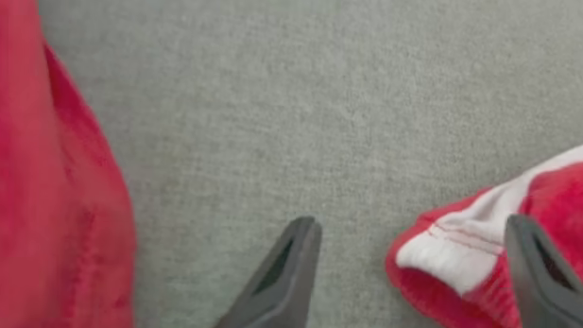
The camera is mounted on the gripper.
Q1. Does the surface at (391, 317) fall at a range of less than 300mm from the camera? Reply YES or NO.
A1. YES.

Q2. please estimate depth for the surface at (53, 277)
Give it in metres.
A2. Approximately 0.091m.

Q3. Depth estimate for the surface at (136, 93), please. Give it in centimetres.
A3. Approximately 14.9cm.

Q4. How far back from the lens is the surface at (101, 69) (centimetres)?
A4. Approximately 15.3cm.

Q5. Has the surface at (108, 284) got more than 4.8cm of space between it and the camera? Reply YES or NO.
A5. YES.

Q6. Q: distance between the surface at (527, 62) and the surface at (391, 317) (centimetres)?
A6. Approximately 13.3cm.

